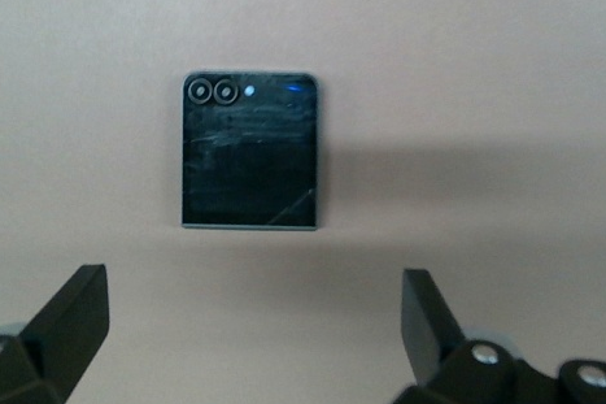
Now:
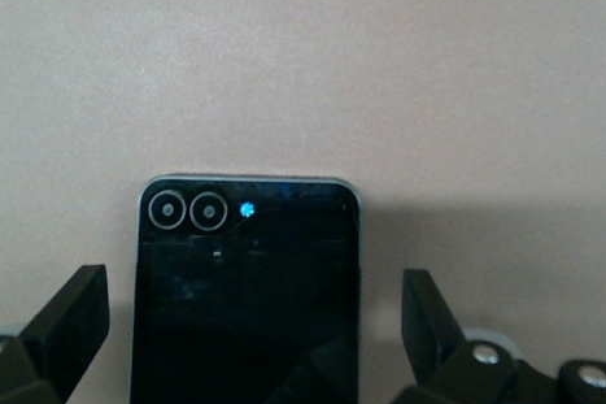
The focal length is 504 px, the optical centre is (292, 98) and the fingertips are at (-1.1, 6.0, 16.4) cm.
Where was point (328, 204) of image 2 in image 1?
[299, 87]
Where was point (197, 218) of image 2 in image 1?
[219, 96]
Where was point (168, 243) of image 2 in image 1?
[201, 111]
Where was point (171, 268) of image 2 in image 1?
[203, 133]
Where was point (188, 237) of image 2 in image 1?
[214, 108]
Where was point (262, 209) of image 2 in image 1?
[259, 91]
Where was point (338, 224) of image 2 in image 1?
[304, 101]
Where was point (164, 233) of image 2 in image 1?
[198, 105]
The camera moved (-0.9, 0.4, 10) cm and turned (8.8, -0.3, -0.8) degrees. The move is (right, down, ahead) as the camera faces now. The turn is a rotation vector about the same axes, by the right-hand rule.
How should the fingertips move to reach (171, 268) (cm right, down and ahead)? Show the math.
In image 1: (203, 133)
Lens distortion: small
Without the rotation = (203, 133) rotated by (-8.8, 0.3, 0.8) degrees = (203, 211)
Parallax in y = 211 - 268 = -57 px
Pixels from centre = 211 - 98 = 113 px
Depth = (focal length · move down - pixels from centre · move ahead) / parallax = (504 · 0.4 - 113 · 10) / (-57) = (201.6 - 1130) / (-57) = -928.4 / (-57) = 16.3 cm
Right of the camera = (x - centre x) · depth / focal length = (171 - 292) · 16.3 / 504 = -3.9 cm
Down from the camera = (y - centre y) · depth / focal length = (268 - 98) · 16.3 / 504 = 5.5 cm
Offset = (right, down, depth) - fingertips = (-3.9, 5.5, 16.3) - (-1.1, 6.0, 16.4) = (-2.8, -0.5, -0.1) cm
Between the fingers? maybe
